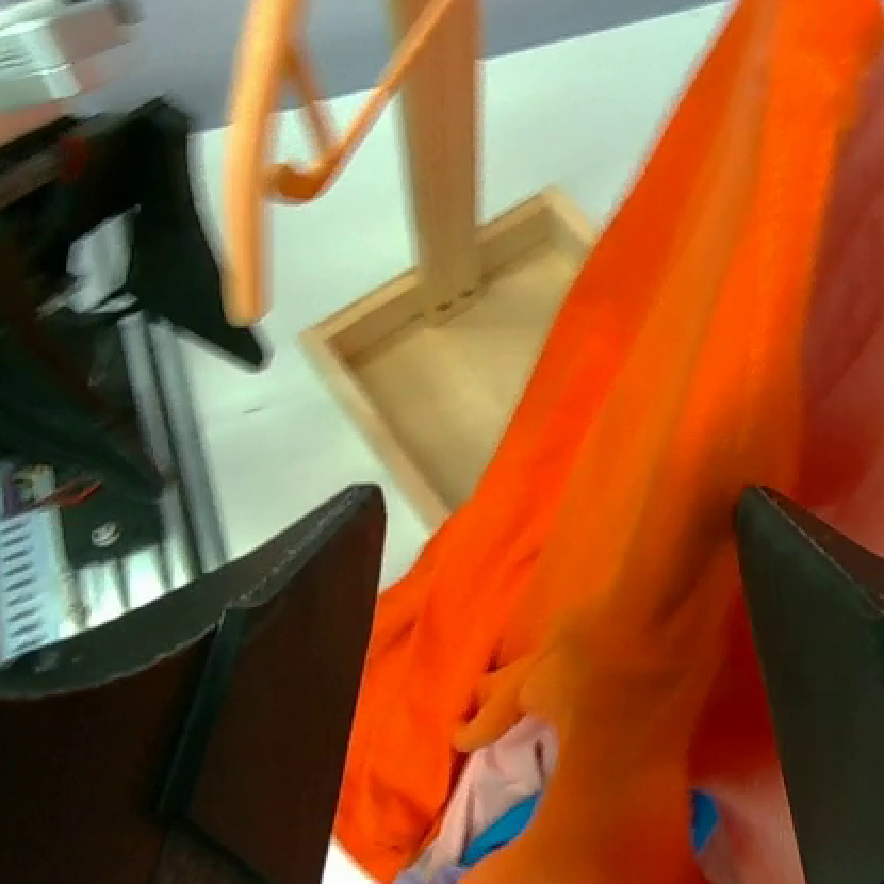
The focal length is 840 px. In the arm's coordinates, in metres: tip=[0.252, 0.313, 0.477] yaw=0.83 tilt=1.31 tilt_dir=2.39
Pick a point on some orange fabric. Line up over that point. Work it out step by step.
Orange fabric: at (454, 620)
Spot straight below the gripper: (535, 713)
Offset right in the picture ≈ -0.052 m
Offset up in the picture ≈ 0.051 m
Picture right, in the arm's axes = (cos(yaw), sin(yaw)) = (cos(0.83), sin(0.83)) = (0.675, 0.738)
Picture up, in the arm's axes = (-sin(yaw), cos(yaw)) = (-0.738, 0.675)
Move = offset right × picture right + offset up × picture up = -0.052 × (0.675, 0.738) + 0.051 × (-0.738, 0.675) = (-0.073, -0.004) m
Target = tip + move = (0.252, 0.313) + (-0.073, -0.004) = (0.179, 0.309) m
Distance to move = √((-0.073)² + (-0.004)²) = 0.073 m
Lined up before the move (within 0.02 m)? 0.073 ≥ 0.02, so no
